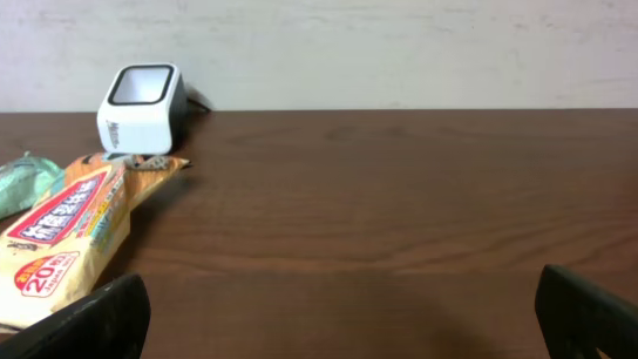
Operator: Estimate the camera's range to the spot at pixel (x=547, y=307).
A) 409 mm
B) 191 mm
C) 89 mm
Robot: C
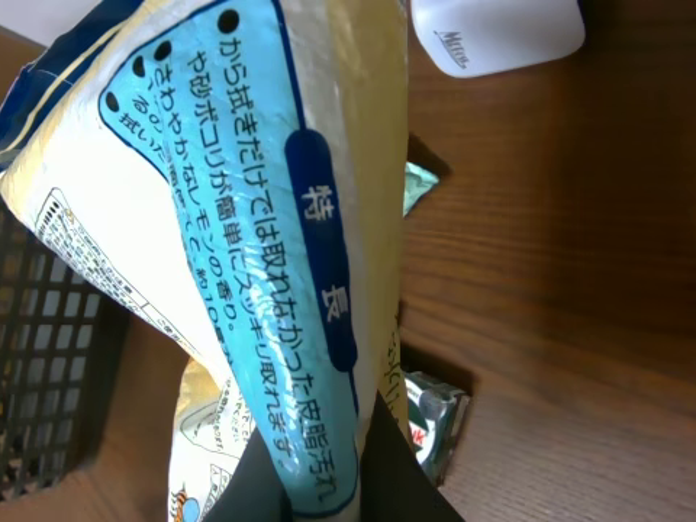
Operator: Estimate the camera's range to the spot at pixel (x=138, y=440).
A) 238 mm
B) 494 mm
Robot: B
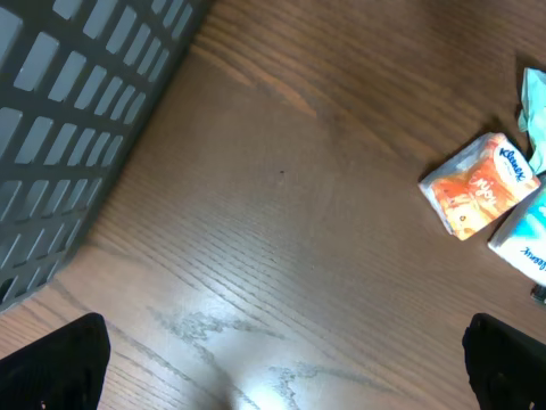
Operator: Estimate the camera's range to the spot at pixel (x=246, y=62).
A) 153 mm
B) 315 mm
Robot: B
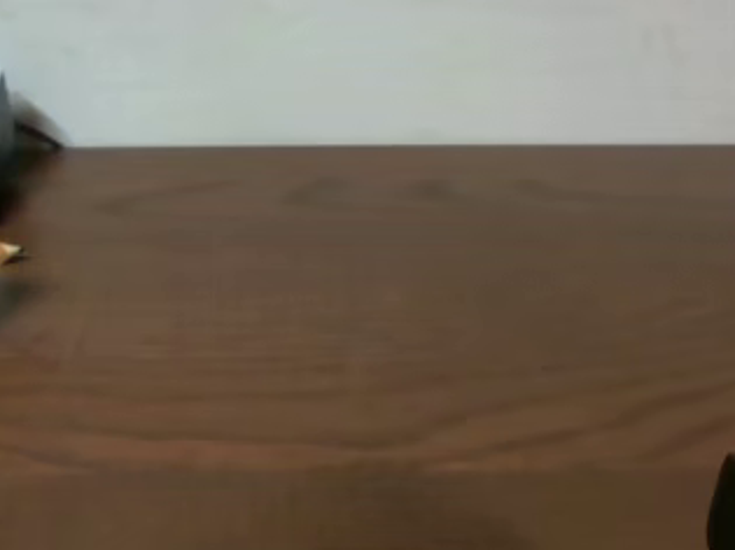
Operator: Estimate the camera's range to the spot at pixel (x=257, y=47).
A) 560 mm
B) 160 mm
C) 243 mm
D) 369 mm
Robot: A
